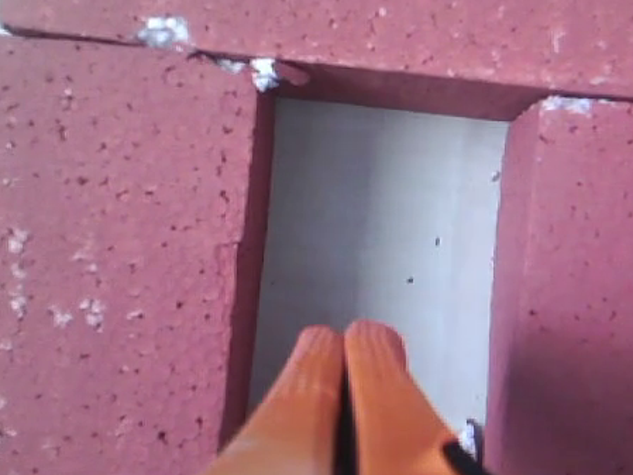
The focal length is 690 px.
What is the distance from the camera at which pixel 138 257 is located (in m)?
0.165

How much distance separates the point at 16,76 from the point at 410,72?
9.3 cm

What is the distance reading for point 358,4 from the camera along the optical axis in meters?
0.158

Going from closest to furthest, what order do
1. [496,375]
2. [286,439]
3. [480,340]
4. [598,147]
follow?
[286,439]
[598,147]
[496,375]
[480,340]

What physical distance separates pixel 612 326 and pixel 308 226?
0.087m

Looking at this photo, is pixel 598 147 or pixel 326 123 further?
pixel 326 123

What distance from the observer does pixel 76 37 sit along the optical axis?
0.166 meters

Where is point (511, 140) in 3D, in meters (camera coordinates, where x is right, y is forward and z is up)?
(0.054, 0.188, 0.027)

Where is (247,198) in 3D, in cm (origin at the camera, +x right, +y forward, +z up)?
(-1.6, 16.4, 0.9)

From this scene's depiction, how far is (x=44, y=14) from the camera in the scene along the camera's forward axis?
0.165 metres

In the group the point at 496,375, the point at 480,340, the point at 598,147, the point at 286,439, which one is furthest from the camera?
the point at 480,340

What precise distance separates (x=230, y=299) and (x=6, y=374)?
54 mm

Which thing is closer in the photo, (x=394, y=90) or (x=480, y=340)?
(x=394, y=90)

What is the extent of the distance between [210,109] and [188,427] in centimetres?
7.3

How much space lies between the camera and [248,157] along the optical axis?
16.2 cm

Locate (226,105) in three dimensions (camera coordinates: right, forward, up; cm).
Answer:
(-2.1, 16.2, 3.1)

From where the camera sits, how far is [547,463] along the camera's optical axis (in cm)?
15.6

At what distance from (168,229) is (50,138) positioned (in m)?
0.035

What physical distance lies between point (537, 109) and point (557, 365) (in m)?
0.058

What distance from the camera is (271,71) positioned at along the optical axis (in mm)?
162

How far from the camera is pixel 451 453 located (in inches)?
3.13

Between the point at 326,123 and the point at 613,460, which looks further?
the point at 326,123

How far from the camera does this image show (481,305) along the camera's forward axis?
199 mm
